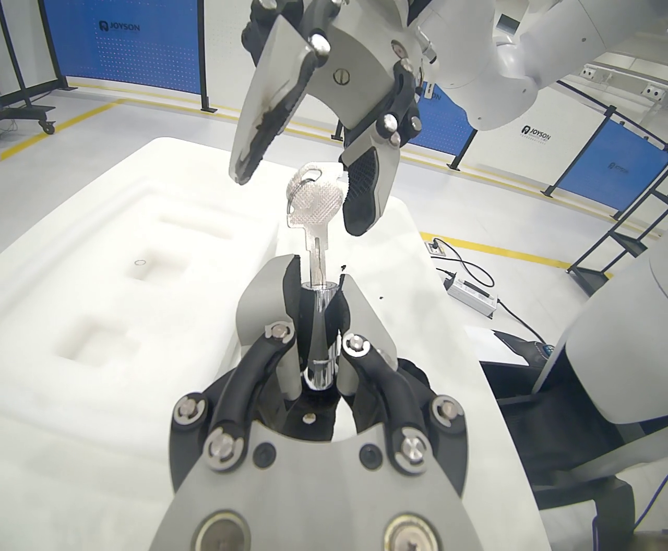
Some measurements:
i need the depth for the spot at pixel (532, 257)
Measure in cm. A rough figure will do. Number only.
190

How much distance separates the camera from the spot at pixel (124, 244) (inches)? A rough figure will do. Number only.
11

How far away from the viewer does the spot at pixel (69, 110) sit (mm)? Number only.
1953

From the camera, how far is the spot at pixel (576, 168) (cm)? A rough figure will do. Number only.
290

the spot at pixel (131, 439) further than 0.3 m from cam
Nope

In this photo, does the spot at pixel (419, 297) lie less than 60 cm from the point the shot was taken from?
Yep

